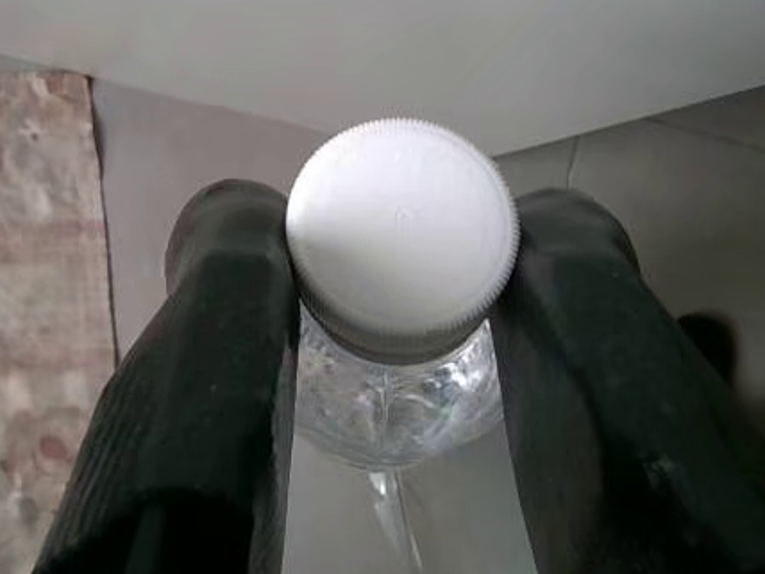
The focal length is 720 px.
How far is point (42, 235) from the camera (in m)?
0.641
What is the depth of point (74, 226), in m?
0.642
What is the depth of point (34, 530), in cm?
63.1
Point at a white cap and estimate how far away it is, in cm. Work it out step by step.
Position in the image: (403, 231)
Endpoints: (315, 152), (481, 318)
Span in pixels = sqrt((481 - 315)**2 + (318 - 152)**2) = 235 px
Real span ~ 2.9 cm
Depth = focal length * real span / span in pixels = 720 * 2.9 / 235 = 8.9 cm
